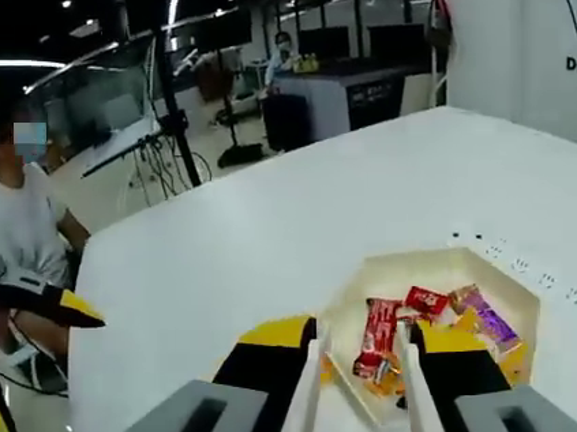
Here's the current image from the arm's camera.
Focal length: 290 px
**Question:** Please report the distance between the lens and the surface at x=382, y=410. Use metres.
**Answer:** approximately 0.187 m

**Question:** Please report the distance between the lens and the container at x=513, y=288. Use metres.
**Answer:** approximately 0.219 m

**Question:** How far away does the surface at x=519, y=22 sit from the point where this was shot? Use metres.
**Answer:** approximately 1.281 m

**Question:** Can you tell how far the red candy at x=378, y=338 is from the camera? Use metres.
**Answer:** approximately 0.238 m

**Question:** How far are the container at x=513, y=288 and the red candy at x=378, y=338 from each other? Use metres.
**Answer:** approximately 0.148 m

